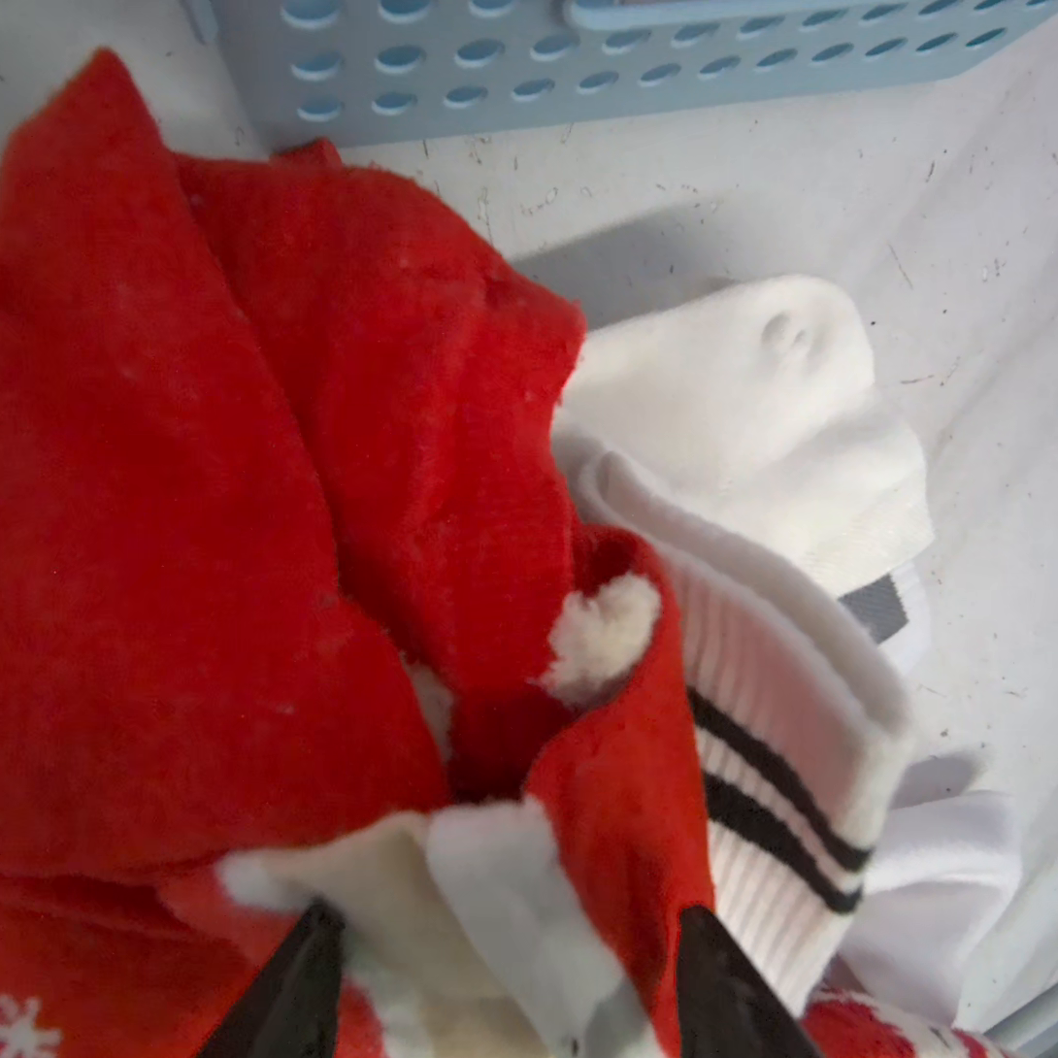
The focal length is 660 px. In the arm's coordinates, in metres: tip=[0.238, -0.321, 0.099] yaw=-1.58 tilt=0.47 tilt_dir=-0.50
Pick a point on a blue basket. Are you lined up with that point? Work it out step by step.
Blue basket: at (608, 61)
Going straight down, the gripper lands at: (517, 943)
Error right in the image: about 0.028 m
Error up in the image: about 0.144 m
Image right, in the arm's axes = (cos(yaw), sin(yaw)) = (cos(-1.58), sin(-1.58)) = (-0.009, -1.000)
Image up, in the arm's axes = (-sin(yaw), cos(yaw)) = (1.000, -0.009)
Move = error right * image right + error up * image up = 0.028 * (-0.009, -1.000) + 0.144 * (1.000, -0.009) = (0.144, -0.029) m
New position = tip + move = (0.238, -0.321) + (0.144, -0.029) = (0.382, -0.350) m
Distance to move = sqrt(0.144^2 + (-0.029)^2) = 0.147 m
Lined up (within 0.02 m)? 0.147 >= 0.02, so no
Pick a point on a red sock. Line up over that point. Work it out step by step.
Red sock: at (125, 525)
Going straight down, the gripper lands at: (517, 943)
Error right in the image: about -0.050 m
Error up in the image: about 0.057 m
Image right, in the arm's axes = (cos(yaw), sin(yaw)) = (cos(-1.58), sin(-1.58)) = (-0.009, -1.000)
Image up, in the arm's axes = (-sin(yaw), cos(yaw)) = (1.000, -0.009)
Move = error right * image right + error up * image up = -0.050 * (-0.009, -1.000) + 0.057 * (1.000, -0.009) = (0.057, 0.049) m
New position = tip + move = (0.238, -0.321) + (0.057, 0.049) = (0.295, -0.272) m
Distance to move = sqrt(0.057^2 + 0.049^2) = 0.075 m
Lined up before the move (within 0.02 m)? 0.075 >= 0.02, so no
